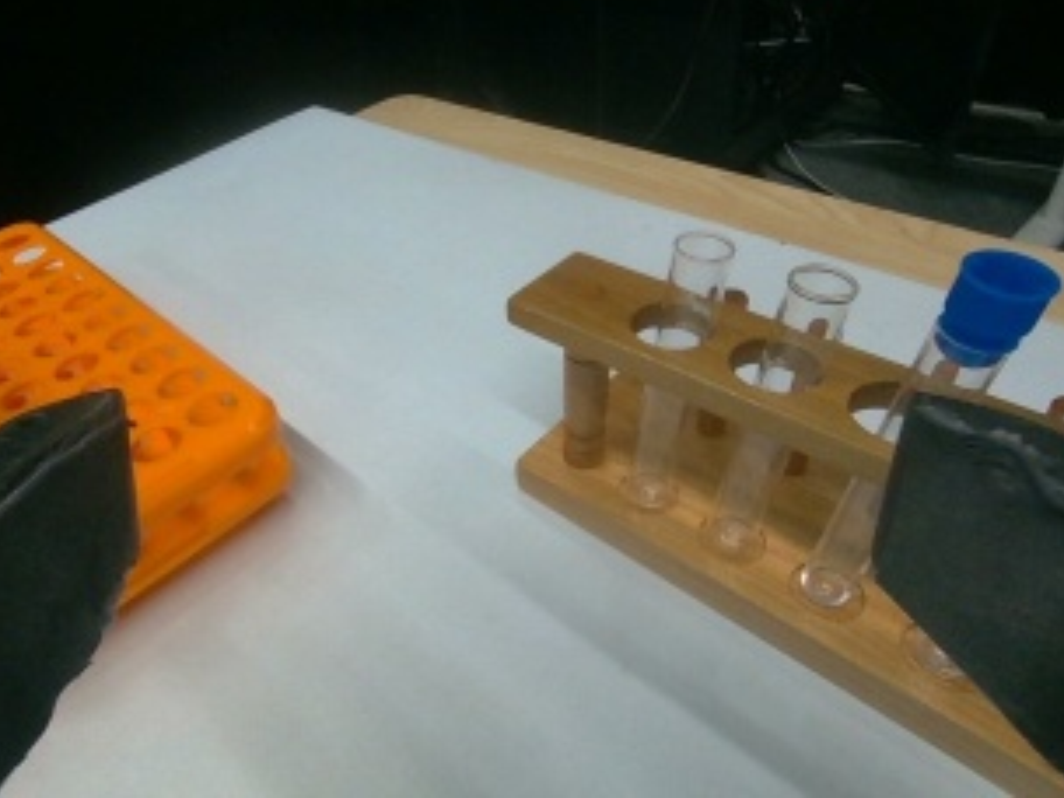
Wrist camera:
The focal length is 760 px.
Someone told to hand over the right one of the blue cap at (1006, 285) and the graduated tube at (701, 253), as seen in this photo, gives the blue cap at (1006, 285). Was that wrong?
Answer: no
The blue cap at (1006, 285) sits toward which compass direction, east or west, if this photo was taken with the camera level and looking north?
Answer: east
Would cropping away the left half of this picture keep the graduated tube at (701, 253) in view?
Answer: yes
